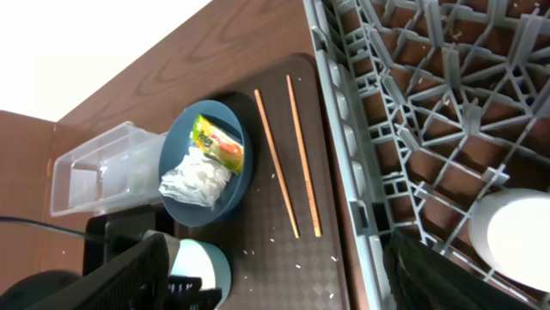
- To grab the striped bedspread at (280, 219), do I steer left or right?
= Not visible.
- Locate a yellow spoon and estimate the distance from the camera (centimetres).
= No yellow spoon in this image.
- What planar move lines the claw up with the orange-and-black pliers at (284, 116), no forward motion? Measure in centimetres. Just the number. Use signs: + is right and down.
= No orange-and-black pliers in this image.
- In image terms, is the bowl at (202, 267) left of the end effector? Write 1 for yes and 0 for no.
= 1
